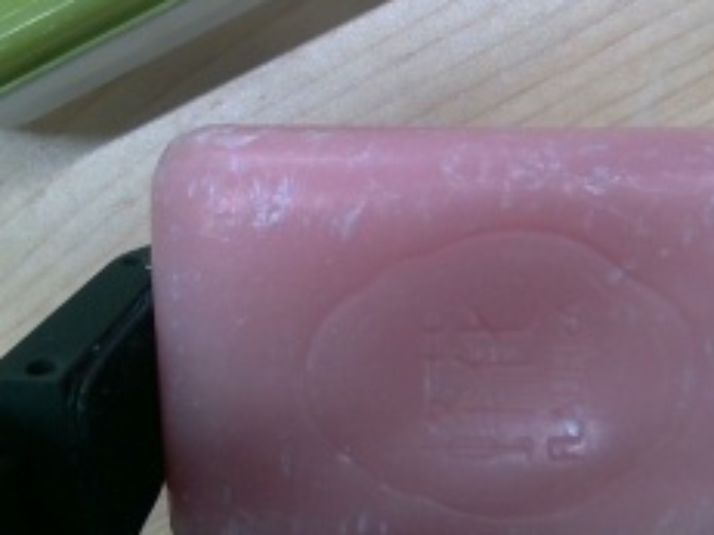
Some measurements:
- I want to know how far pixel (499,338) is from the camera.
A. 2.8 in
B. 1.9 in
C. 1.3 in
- A
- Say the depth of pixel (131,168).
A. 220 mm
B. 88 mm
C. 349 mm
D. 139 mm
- D
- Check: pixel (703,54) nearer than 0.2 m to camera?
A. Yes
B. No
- A
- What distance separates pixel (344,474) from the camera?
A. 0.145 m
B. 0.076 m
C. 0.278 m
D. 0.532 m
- B
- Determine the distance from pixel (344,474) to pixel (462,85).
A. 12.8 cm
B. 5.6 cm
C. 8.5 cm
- C
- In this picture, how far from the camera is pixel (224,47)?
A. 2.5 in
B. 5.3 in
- B
